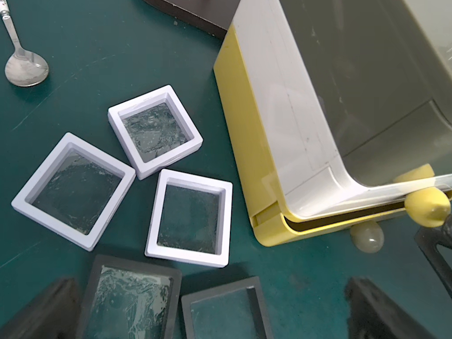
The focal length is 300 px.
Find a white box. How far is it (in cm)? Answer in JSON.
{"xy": [70, 146], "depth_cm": 26.2}
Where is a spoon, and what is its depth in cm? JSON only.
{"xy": [26, 70], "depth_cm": 28.0}
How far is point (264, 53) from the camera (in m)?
0.246
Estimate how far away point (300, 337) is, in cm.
25.6
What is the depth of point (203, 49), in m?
0.370
